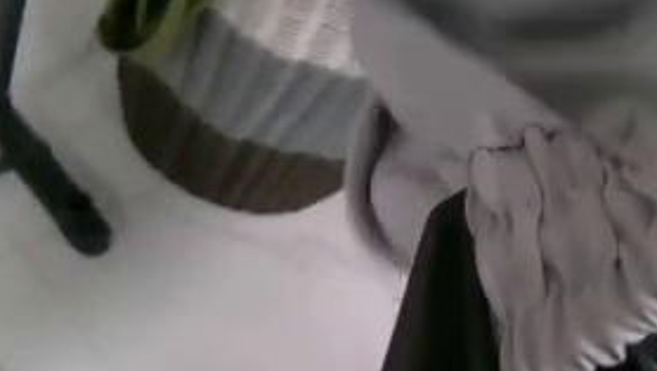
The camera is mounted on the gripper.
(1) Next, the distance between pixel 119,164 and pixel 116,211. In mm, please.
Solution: 65 mm
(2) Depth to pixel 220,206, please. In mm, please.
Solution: 1006 mm
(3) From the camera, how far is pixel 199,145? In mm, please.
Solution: 921 mm
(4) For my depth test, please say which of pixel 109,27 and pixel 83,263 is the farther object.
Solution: pixel 83,263
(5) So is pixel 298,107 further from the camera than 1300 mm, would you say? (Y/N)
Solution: N
